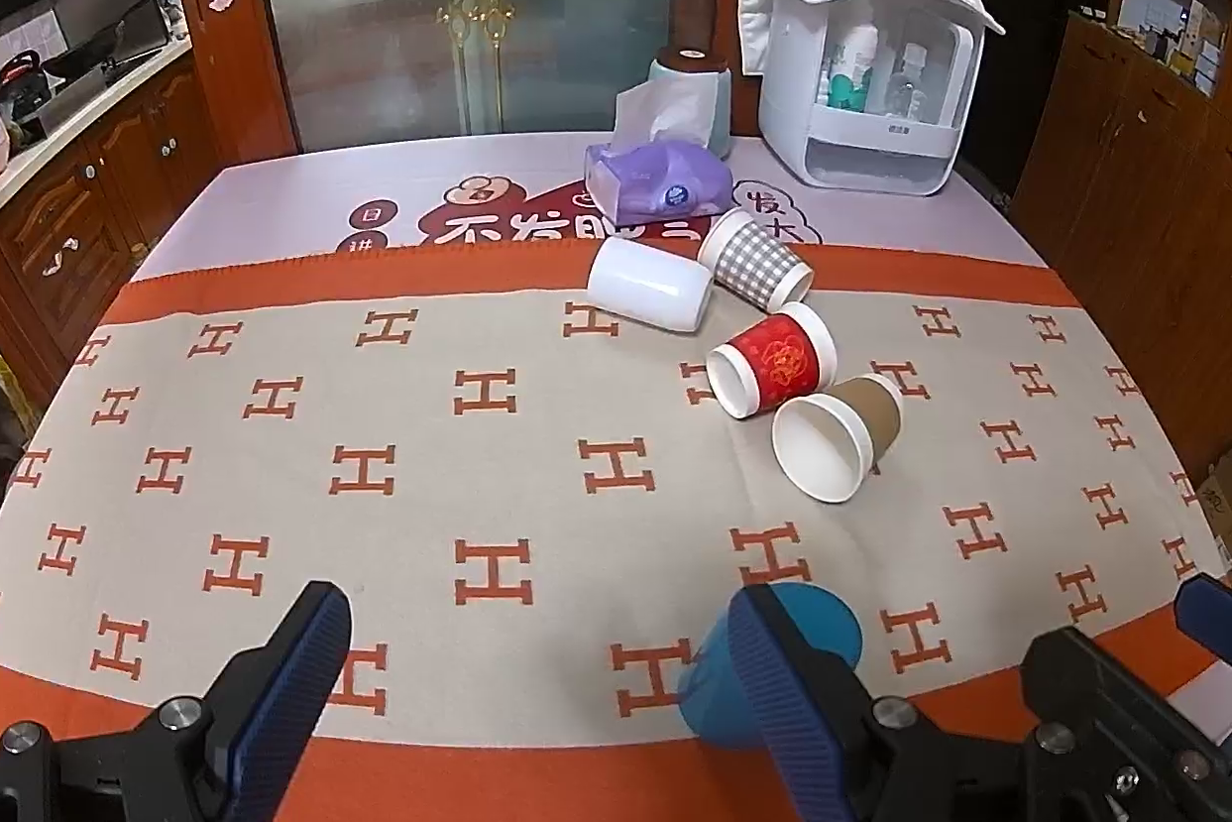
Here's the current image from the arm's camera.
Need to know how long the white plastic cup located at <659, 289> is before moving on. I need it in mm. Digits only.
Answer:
103
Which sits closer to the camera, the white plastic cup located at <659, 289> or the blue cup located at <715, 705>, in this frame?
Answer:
blue cup
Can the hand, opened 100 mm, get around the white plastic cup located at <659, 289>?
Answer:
yes
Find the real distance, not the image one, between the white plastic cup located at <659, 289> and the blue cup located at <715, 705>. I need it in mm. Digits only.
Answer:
339
